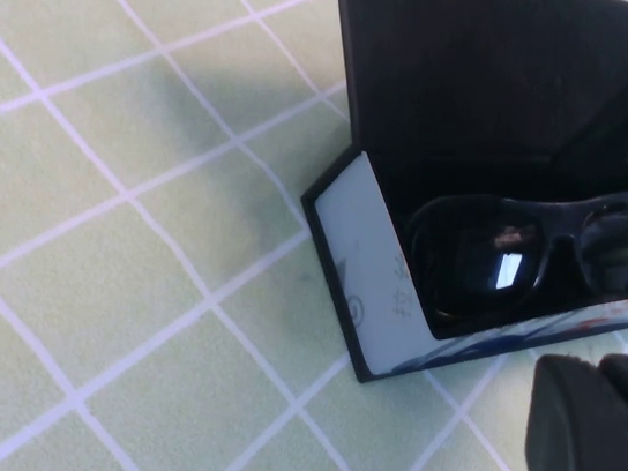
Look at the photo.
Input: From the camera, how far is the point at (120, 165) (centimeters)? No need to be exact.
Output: Approx. 21 cm
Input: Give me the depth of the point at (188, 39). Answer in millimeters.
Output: Approx. 248 mm
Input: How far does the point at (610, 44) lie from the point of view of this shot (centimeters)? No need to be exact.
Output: Approx. 28 cm
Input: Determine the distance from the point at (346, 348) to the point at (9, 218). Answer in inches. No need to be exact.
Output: Approx. 4 in
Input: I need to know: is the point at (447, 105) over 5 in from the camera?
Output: Yes
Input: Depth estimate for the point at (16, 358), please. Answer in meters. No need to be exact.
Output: Approx. 0.17 m
